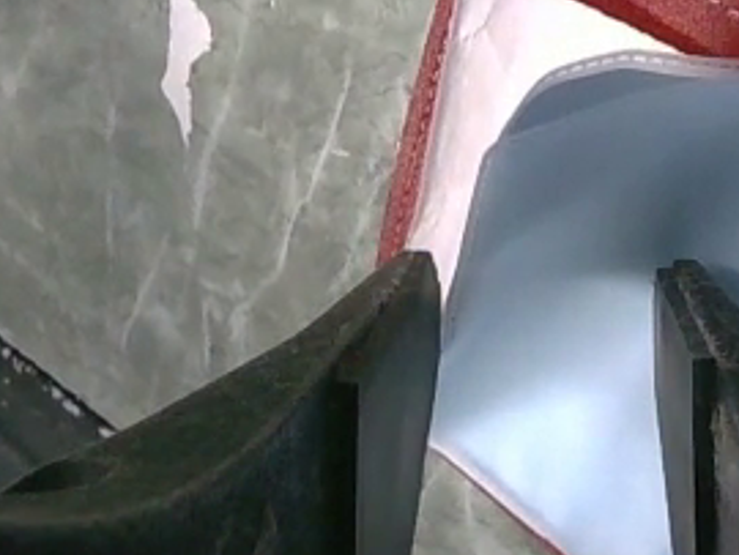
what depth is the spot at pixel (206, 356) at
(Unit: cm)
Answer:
Roughly 27.4 centimetres.
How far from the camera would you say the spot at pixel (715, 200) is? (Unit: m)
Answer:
Roughly 0.141 metres.
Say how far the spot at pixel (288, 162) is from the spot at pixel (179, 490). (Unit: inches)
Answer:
Roughly 6.0 inches.
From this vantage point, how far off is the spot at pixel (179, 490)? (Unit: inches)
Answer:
Roughly 2.9 inches.
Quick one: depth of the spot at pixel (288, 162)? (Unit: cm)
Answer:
Roughly 22.1 centimetres.
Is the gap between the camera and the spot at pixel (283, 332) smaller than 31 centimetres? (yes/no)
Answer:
Yes.
